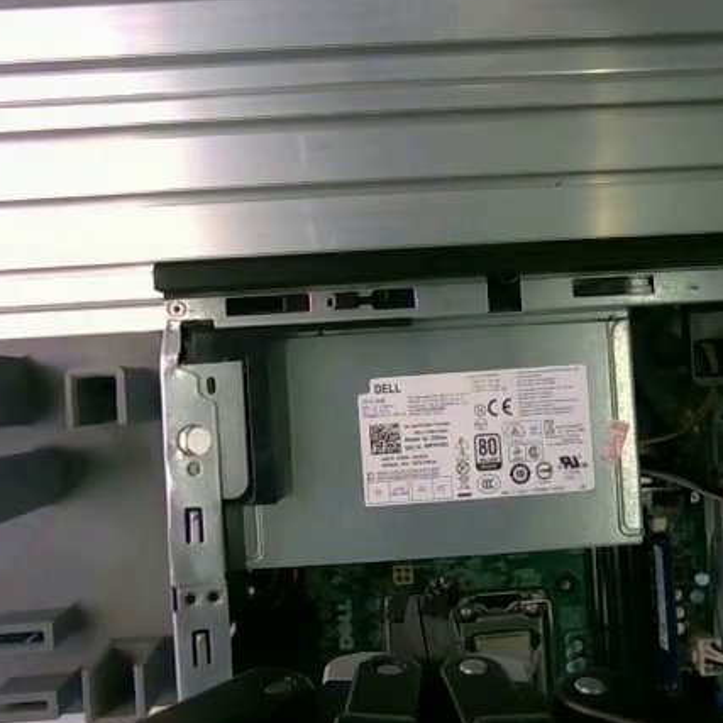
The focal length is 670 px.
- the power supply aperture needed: 7.6cm.
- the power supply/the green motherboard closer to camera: The power supply.
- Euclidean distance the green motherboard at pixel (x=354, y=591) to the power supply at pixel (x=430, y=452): 16.8cm.
